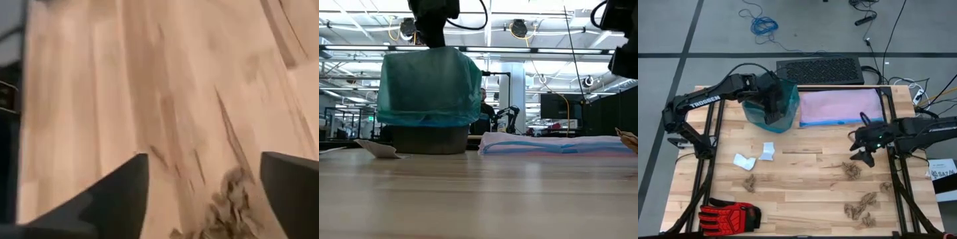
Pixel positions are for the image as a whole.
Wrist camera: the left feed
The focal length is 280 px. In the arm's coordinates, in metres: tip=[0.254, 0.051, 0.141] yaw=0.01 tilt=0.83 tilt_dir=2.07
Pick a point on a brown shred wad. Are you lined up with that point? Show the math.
Brown shred wad: pixel (224, 226)
Spot straight below the gripper: (272, 191)
Gap right in the picture ≈ -0.044 m
Gap up in the picture ≈ -0.028 m
Picture right, in the arm's axes = (cos(yaw), sin(yaw)) = (cos(0.01), sin(0.01)) = (1.000, 0.010)
Picture up, in the arm's axes = (-sin(yaw), cos(yaw)) = (-0.010, 1.000)
Move = gap right × picture right + gap up × picture up = -0.044 × (1.000, 0.010) + (-0.028) × (-0.010, 1.000) = (-0.044, -0.028) m
Goal = tip + move = (0.254, 0.051) + (-0.044, -0.028) = (0.210, 0.023) m
Distance to move = √((-0.044)² + (-0.028)²) = 0.052 m
Lined up (within 0.02 m)? 0.052 ≥ 0.02, so no
